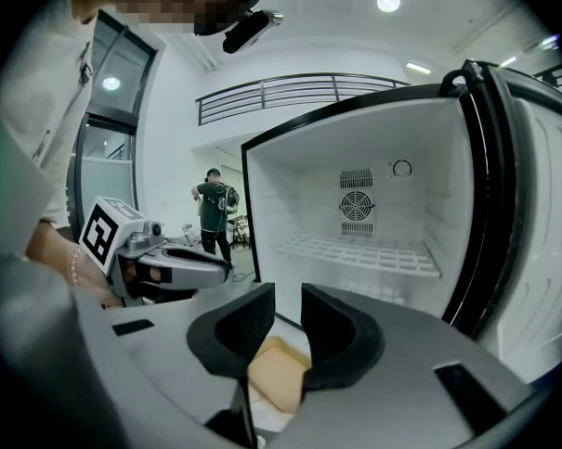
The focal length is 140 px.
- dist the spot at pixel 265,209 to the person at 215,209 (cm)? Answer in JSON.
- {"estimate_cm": 185.7}
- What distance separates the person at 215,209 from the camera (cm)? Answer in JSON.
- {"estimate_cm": 193.9}
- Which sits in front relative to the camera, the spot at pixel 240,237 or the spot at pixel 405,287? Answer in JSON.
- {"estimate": "spot at pixel 405,287"}
